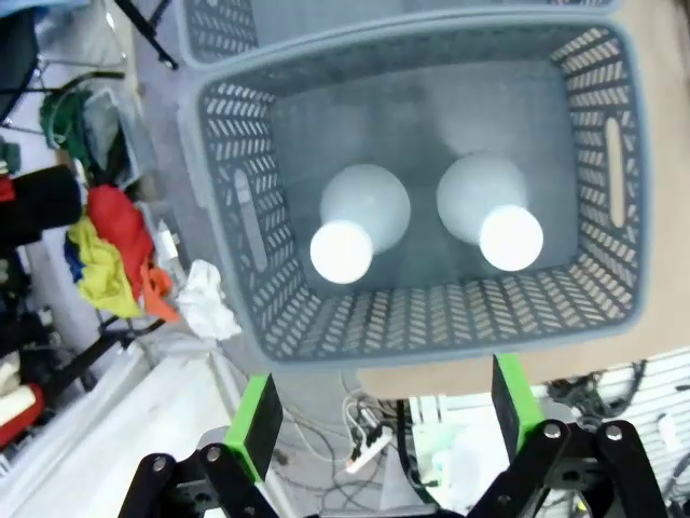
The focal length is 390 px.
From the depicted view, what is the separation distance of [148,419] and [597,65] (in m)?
1.49

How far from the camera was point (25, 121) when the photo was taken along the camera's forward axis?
1.24 meters

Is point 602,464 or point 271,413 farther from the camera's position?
point 271,413

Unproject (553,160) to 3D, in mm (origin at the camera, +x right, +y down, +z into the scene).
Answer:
(191, -97, 320)

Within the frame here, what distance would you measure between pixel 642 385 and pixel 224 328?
4.450ft

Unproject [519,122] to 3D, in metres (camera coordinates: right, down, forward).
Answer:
(0.155, -0.129, 0.315)

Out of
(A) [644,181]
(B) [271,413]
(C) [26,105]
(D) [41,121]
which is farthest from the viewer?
(C) [26,105]

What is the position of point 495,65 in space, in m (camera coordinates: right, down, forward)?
(0.132, -0.179, 0.302)

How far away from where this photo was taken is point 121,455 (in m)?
1.00

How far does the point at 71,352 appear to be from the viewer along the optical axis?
178.9 cm

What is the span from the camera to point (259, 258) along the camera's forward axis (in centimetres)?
31.7

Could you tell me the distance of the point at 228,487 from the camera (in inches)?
3.22

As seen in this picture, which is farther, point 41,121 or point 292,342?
point 41,121

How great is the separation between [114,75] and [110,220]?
0.59 metres

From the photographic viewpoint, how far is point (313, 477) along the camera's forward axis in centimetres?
175.0

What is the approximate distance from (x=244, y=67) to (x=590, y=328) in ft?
0.99

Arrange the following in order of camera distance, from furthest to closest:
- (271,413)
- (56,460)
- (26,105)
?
(26,105) → (56,460) → (271,413)

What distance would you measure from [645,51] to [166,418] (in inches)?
60.70

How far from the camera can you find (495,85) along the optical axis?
0.31 metres

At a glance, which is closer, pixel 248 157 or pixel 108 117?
pixel 248 157

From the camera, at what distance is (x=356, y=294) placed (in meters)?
0.39

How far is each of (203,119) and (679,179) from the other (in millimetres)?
456

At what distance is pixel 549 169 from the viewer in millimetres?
323
